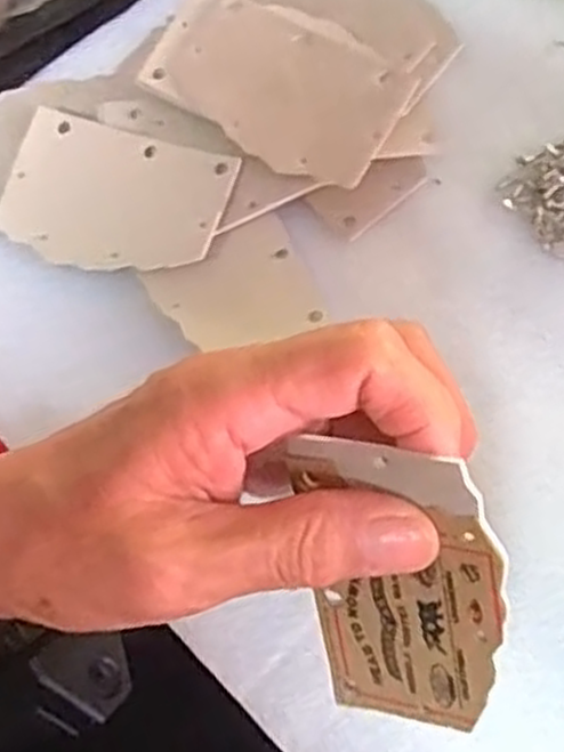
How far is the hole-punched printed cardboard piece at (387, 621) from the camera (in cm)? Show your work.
Edge pixels: (335, 436), (468, 732)
True span ≈ 8.4 cm
Apparent span = √((468 - 335)² + (732 - 436)²) = 325 px
Focal length ≈ 890 px
Distance = focal length · true span / apparent span = 890 · 8.4 / 325 = 23.0 cm
